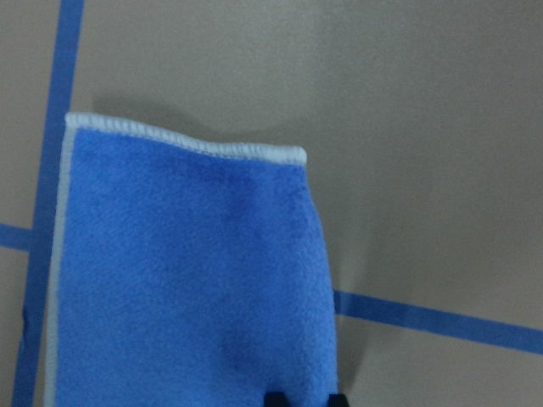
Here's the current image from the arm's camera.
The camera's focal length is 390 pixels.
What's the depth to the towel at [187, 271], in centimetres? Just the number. 15.3
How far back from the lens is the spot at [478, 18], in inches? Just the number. 5.9
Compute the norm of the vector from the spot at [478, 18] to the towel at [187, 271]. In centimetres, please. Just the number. 14.8
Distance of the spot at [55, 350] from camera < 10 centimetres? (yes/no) no
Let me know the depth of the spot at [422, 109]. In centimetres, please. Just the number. 15.4
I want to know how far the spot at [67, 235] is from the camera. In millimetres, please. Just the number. 157
